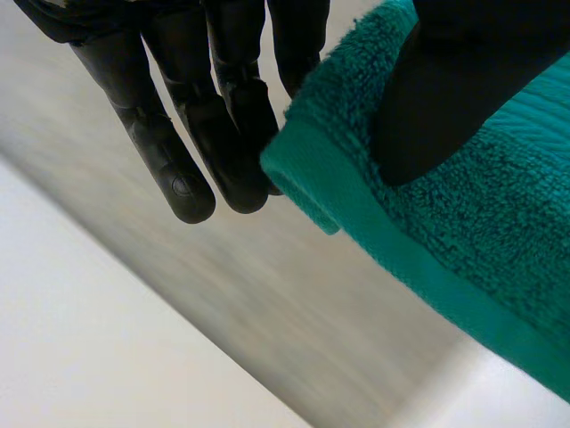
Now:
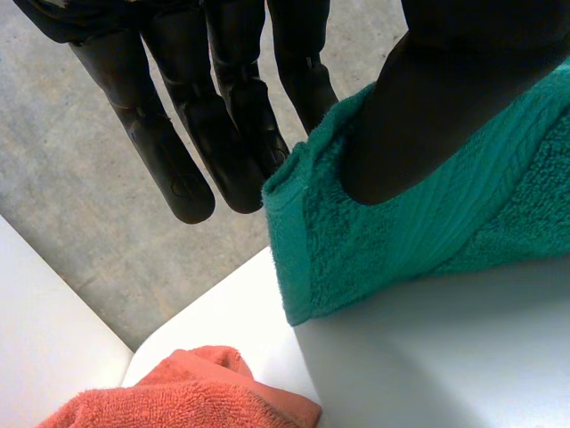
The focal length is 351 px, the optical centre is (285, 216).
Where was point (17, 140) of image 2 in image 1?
[230, 278]
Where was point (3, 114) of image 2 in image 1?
[215, 257]
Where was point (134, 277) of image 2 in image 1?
[366, 400]
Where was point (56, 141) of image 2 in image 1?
[263, 271]
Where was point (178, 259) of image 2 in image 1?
[410, 372]
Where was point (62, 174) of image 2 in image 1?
[275, 302]
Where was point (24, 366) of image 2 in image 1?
out of view
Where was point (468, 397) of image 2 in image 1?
out of view
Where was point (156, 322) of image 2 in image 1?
out of view
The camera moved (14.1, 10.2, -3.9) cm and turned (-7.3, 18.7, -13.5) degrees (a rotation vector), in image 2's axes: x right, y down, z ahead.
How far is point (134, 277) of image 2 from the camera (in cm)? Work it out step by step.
Match in image 1: (366, 400)
Lens distortion: small
Corrected for the turn = (366, 400) rotated by (7.3, -18.7, 13.5) degrees = (212, 346)
Parallax in x = 212 - 134 = 78 px
Pixels from centre = 212 - 285 = -73 px
Depth = (focal length · move right - pixels from centre · move ahead) / parallax = (351 · 14.1 - (-73) · (-3.9)) / 78 = (4949.1 - 284.7) / 78 = 4664.4 / 78 = 59.8 cm
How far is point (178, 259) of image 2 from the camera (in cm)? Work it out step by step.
Match in image 1: (410, 372)
Lens distortion: small
Corrected for the turn = (410, 372) rotated by (7.3, -18.7, 13.5) degrees = (258, 325)
Parallax in x = 258 - 178 = 80 px
Pixels from centre = 258 - 285 = -27 px
Depth = (focal length · move right - pixels from centre · move ahead) / parallax = (351 · 14.1 - (-27) · (-3.9)) / 80 = (4949.1 - 105.3) / 80 = 4843.8 / 80 = 60.5 cm
